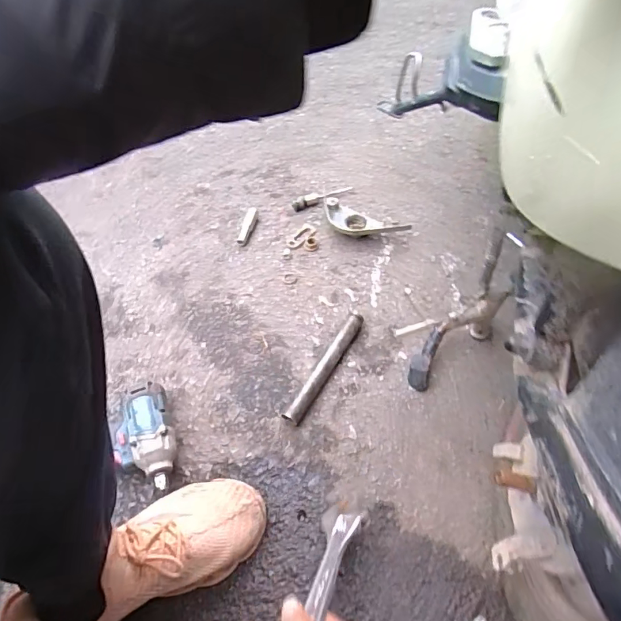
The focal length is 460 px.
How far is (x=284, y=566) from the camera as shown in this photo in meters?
0.553

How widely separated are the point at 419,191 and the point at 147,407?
0.623m

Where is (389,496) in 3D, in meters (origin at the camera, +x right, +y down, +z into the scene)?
(0.101, 0.238, 0.590)

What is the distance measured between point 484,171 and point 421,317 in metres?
0.377

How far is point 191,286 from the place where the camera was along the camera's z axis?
0.799 metres

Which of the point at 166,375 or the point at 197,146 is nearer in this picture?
the point at 166,375

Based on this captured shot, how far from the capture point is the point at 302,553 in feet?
1.838

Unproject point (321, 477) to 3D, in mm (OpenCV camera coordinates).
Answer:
(14, 221, 609)

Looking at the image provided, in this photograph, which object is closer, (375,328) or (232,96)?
(232,96)

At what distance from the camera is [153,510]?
1.801 feet

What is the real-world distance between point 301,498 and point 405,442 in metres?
0.159

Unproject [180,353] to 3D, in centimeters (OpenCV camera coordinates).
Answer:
(-20.5, 6.8, 72.6)

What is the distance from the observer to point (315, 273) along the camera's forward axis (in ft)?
2.611

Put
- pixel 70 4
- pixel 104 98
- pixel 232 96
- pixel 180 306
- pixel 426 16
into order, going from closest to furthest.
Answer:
pixel 70 4 → pixel 104 98 → pixel 232 96 → pixel 180 306 → pixel 426 16

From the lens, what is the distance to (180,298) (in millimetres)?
786

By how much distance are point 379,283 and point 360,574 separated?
0.432m

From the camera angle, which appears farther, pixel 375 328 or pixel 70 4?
pixel 375 328

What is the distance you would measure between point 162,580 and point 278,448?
20.9 cm

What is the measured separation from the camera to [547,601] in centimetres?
42.5

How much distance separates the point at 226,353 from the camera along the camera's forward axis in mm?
725

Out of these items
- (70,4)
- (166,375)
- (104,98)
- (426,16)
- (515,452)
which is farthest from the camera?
(426,16)

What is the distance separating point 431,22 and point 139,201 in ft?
3.099

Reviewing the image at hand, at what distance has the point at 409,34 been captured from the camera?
1.217 meters
